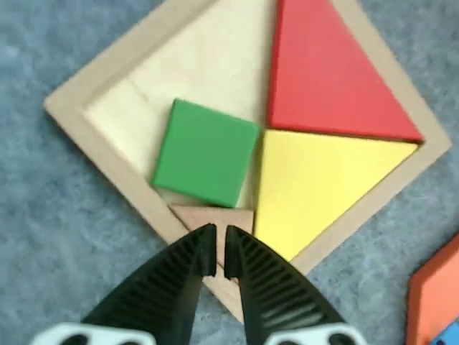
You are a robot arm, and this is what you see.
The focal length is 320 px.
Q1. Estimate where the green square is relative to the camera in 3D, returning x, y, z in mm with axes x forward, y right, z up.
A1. (130, -14, 8)

